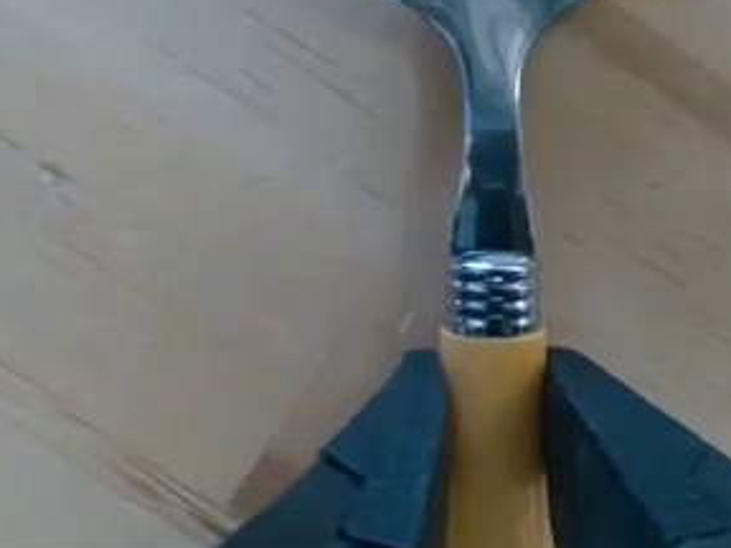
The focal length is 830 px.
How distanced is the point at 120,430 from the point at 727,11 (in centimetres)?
9.6

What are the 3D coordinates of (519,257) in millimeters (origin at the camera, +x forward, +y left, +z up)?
(91, -17, 2)

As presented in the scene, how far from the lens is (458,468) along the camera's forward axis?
0.090 meters

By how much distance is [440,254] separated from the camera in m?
0.105

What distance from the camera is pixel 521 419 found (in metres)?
0.090

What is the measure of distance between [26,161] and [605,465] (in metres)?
0.082

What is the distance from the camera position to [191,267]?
0.361ft

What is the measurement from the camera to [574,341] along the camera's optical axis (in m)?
0.105

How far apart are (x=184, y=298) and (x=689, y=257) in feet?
0.215

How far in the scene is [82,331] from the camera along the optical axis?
0.114 m

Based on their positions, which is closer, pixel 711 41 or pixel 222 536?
pixel 711 41

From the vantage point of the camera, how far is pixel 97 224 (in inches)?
4.36

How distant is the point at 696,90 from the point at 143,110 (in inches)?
2.72

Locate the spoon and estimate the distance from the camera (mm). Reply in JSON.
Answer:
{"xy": [483, 115], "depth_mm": 91}

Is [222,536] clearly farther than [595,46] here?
Yes

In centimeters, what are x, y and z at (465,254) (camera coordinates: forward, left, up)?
(9.1, -1.1, 0.2)

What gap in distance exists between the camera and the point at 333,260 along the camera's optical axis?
10.7 centimetres
